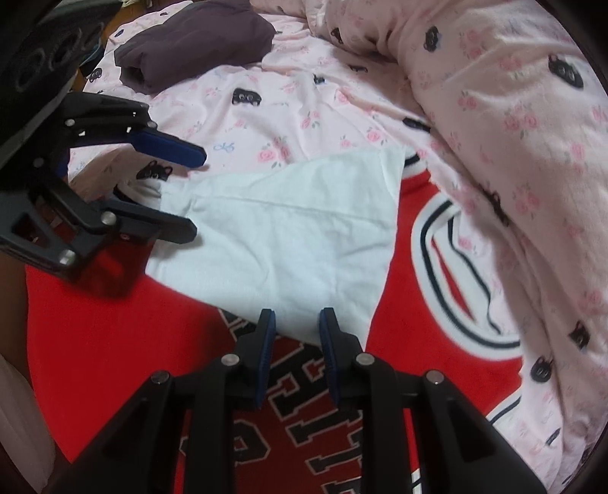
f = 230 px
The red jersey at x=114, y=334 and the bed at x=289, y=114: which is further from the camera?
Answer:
the bed
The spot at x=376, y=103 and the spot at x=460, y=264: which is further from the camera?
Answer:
the spot at x=376, y=103
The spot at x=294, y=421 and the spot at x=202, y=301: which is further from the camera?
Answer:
the spot at x=202, y=301
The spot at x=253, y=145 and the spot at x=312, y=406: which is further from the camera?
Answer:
the spot at x=253, y=145
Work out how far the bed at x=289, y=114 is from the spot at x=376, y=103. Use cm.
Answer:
~10.5 cm
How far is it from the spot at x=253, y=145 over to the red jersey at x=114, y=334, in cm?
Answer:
~16.6 cm
